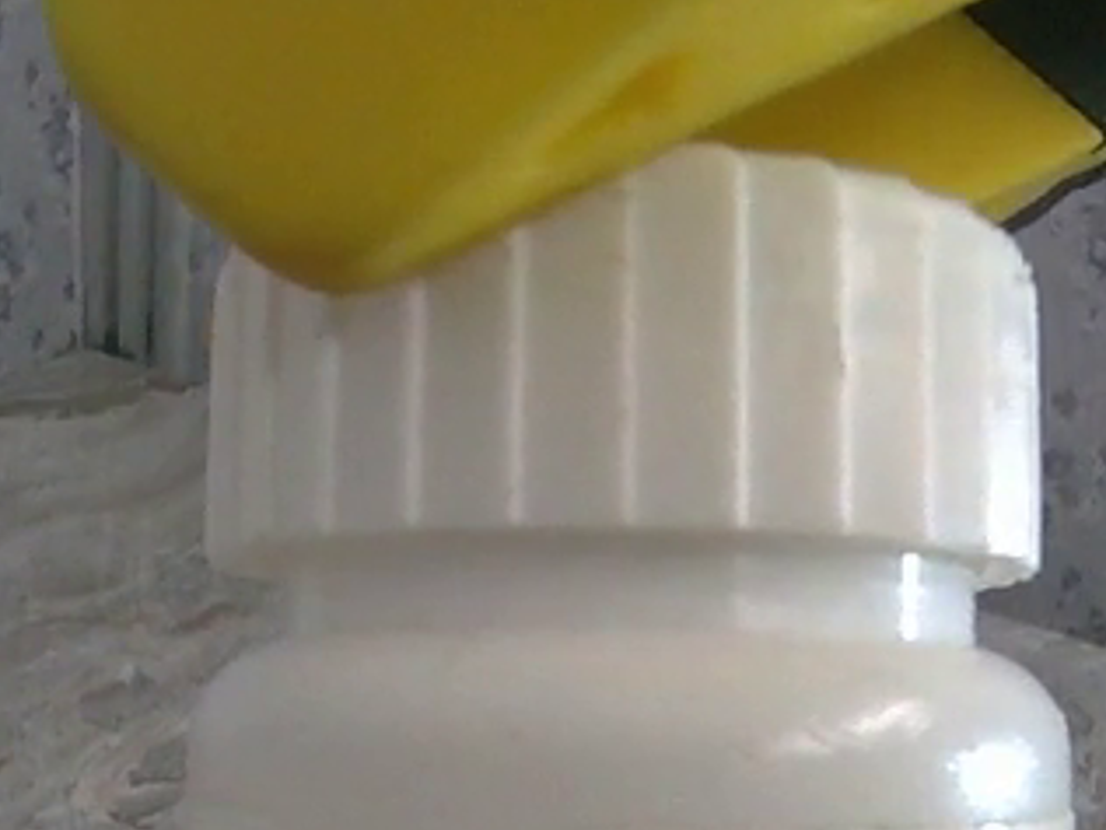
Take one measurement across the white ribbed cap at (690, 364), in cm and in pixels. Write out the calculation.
Physical size ≈ 3.8 cm
Opposite edges: (212, 358), (1038, 370)
Apparent size = √((1038 − 212)² + (370 − 358)²) = 826 px
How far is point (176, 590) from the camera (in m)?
0.506
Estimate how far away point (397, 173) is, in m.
0.046
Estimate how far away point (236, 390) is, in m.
0.061
